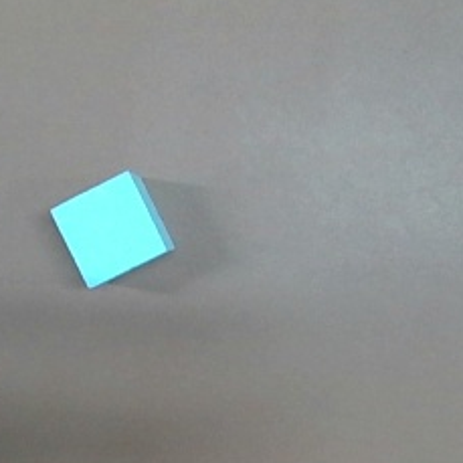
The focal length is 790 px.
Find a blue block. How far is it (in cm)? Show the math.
Position in the image: (110, 223)
Opposite edges: (69, 250), (154, 208)
Span in the image = √((154 - 69)² + (250 - 208)²) = 95 px
Real span ≈ 6.3 cm
Depth = focal length · real span / span in the image = 790 · 6.3 / 95 = 52.4 cm
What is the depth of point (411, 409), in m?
0.585
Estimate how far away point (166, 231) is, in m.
0.566
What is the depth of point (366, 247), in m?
0.572
